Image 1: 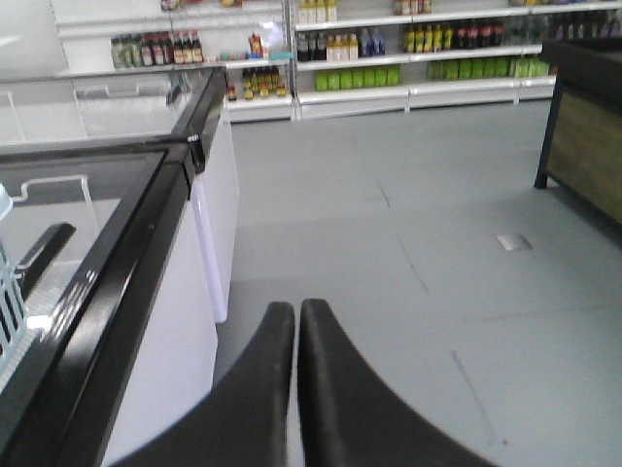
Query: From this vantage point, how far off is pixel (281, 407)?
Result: I'd estimate 0.073 m.
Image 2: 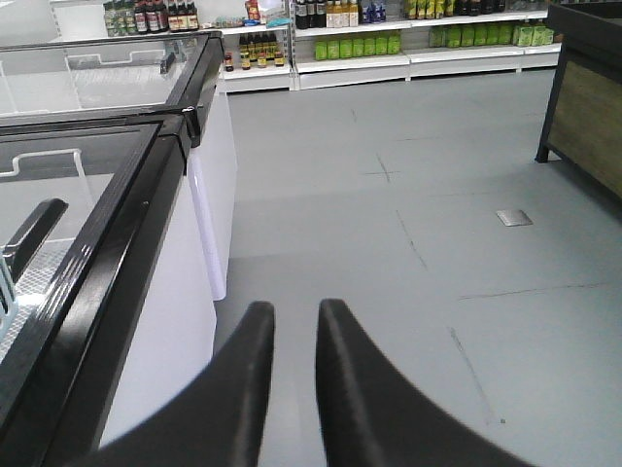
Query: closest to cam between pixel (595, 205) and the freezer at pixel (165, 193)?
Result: The freezer at pixel (165, 193) sits closer.
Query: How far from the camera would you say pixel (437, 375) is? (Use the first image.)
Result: 1.436 m, roughly.
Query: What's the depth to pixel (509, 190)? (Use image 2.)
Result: I'd say 2.224 m.
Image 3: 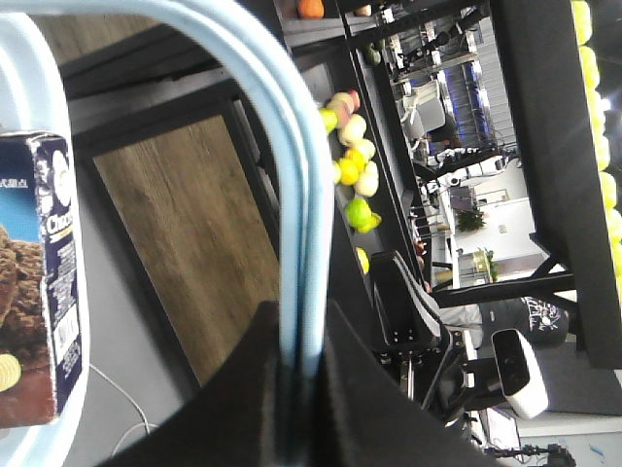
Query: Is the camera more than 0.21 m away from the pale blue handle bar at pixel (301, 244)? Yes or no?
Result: No
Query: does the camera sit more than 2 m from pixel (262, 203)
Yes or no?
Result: No
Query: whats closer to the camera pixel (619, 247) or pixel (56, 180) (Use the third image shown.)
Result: That would be pixel (56, 180).
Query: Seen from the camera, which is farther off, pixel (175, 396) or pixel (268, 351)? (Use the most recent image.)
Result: Pixel (175, 396), by depth.
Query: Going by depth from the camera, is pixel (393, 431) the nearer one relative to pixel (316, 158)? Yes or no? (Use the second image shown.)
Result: Yes
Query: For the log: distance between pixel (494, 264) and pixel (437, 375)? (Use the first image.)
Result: Roughly 0.669 m.
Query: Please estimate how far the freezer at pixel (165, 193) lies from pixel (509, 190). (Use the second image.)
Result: I get 1.914 m.
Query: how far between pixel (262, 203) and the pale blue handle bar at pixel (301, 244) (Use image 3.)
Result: roughly 1.088 m
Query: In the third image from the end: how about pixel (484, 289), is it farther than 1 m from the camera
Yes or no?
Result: Yes
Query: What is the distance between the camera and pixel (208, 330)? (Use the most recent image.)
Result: I'd say 1.400 m.
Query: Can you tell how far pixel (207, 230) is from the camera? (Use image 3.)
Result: Estimated at 1.250 m.
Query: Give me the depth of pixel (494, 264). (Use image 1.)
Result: Pixel (494, 264) sits about 1.921 m away.
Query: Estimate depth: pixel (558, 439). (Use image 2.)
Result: About 1.179 m from the camera.
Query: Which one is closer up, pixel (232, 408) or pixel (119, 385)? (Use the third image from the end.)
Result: The closer one is pixel (232, 408).
